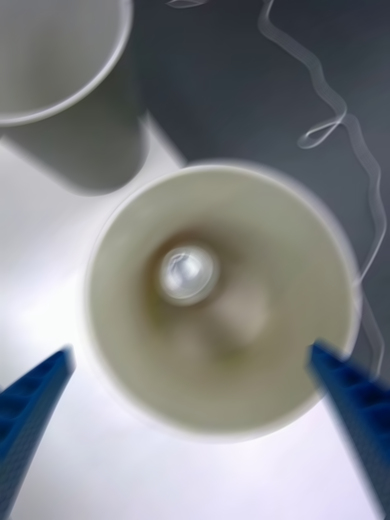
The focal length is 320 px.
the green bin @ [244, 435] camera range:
22.1 cm
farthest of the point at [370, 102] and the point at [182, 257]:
the point at [370, 102]
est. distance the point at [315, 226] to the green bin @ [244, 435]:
16.5 cm
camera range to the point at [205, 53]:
130.2 cm
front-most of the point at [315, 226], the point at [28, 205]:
the point at [315, 226]
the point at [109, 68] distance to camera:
28.4 cm
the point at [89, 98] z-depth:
29.0 cm
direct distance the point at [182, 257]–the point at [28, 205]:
31.8 cm
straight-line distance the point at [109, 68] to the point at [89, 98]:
3.2 cm
